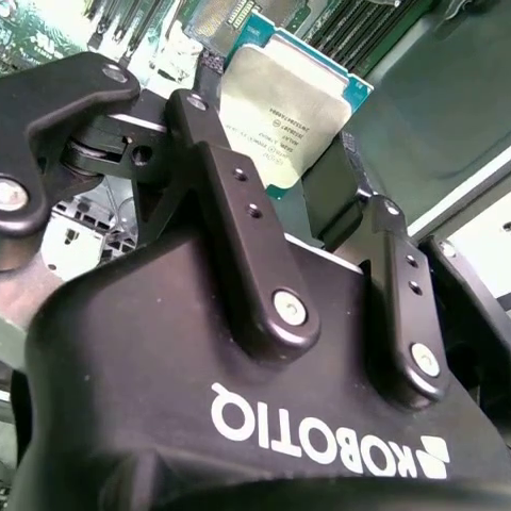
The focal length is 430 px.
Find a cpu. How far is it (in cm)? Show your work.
Location: (295, 97)
Edges: (223, 74), (329, 144)
Apparent size = √((329 − 223)² + (144 − 74)²) = 127 px
Physical size ≈ 4.0 cm
Depth = focal length × physical size / apparent size = 430 × 4.0 / 127 = 13.5 cm
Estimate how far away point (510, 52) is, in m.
0.198
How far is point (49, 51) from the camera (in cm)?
27.0
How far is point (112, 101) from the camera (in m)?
0.092
